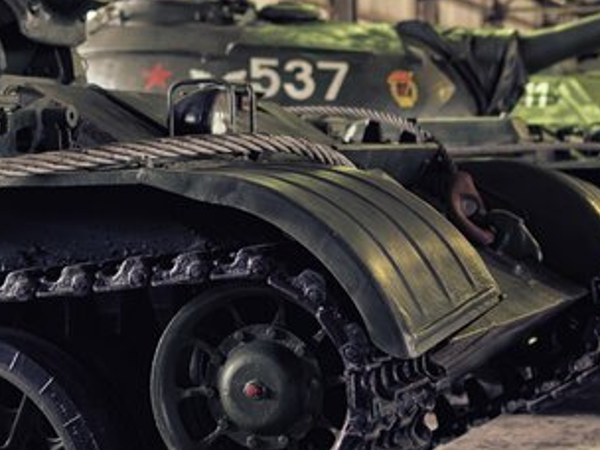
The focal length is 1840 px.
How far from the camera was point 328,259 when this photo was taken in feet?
14.8

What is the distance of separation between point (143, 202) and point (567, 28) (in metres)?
6.43

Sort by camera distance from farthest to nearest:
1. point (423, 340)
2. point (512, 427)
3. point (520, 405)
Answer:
point (512, 427), point (520, 405), point (423, 340)

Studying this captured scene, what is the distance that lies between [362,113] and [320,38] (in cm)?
367

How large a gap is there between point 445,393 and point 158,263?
5.72 ft

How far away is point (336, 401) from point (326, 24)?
6.34 m

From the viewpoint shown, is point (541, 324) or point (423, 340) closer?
point (423, 340)

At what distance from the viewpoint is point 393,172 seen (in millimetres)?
6782

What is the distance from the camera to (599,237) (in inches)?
299

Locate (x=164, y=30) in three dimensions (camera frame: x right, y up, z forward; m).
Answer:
(-0.77, 1.11, 10.50)

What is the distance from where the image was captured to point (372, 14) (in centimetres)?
3172

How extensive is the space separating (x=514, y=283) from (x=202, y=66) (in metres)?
4.17

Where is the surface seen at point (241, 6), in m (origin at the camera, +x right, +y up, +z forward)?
(-0.35, 1.30, 10.96)

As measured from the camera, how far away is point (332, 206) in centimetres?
473

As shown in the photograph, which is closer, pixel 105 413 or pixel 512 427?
pixel 105 413

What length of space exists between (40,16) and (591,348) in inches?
116

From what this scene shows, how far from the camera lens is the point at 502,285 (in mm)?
6463

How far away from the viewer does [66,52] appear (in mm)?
6527

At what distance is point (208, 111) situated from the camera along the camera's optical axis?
5.52 m

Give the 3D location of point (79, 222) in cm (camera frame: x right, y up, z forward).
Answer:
(-60, 1, 500)

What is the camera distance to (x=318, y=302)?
4.58 meters

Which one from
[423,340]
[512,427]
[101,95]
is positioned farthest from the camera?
[512,427]

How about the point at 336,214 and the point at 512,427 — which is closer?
the point at 336,214
